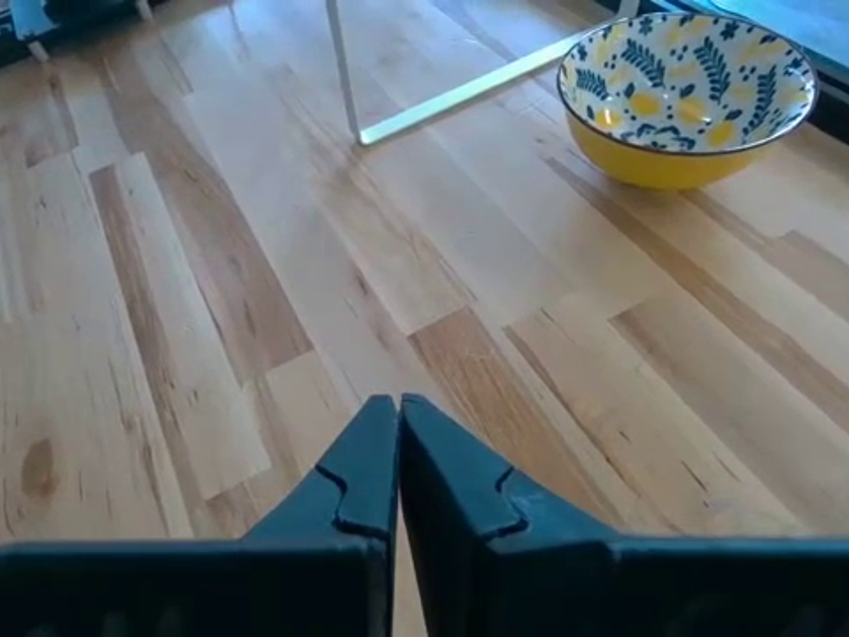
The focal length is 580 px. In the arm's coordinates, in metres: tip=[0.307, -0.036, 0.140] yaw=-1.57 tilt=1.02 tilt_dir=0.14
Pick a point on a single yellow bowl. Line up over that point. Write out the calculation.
Single yellow bowl: at (683, 94)
Spot straight below the gripper: (456, 592)
Gap right in the picture: about 0.162 m
Gap up in the picture: about 0.258 m
Picture right, in the arm's axes = (cos(yaw), sin(yaw)) = (cos(-1.57), sin(-1.57)) = (0.001, -1.000)
Picture up, in the arm's axes = (-sin(yaw), cos(yaw)) = (1.000, 0.001)
Move = gap right * picture right + gap up * picture up = 0.162 * (0.001, -1.000) + 0.258 * (1.000, 0.001) = (0.258, -0.162) m
Goal = tip + move = (0.307, -0.036) + (0.258, -0.162) = (0.565, -0.198) m
Length of the move = sqrt(0.258^2 + (-0.162)^2) = 0.305 m
Lined up to begin with (within 0.02 m)? 0.305 >= 0.02, so no
